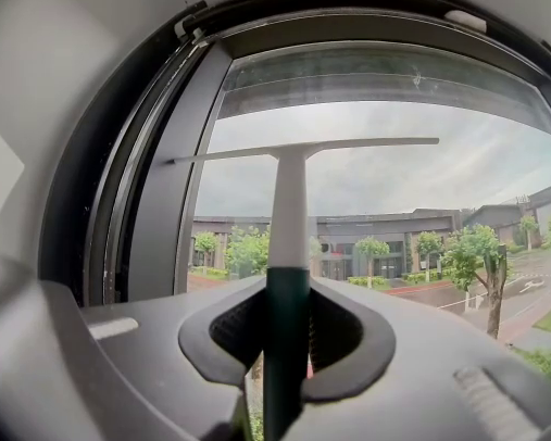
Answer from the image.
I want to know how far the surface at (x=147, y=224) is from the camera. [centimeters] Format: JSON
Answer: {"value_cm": 12.9}
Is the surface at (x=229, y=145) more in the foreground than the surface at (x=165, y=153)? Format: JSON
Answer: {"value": false}
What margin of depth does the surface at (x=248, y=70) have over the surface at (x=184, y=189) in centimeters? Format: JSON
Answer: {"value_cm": 3.3}
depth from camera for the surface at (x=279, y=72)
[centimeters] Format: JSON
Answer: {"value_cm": 19.1}
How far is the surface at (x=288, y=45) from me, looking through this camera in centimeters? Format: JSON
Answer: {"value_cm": 17.9}
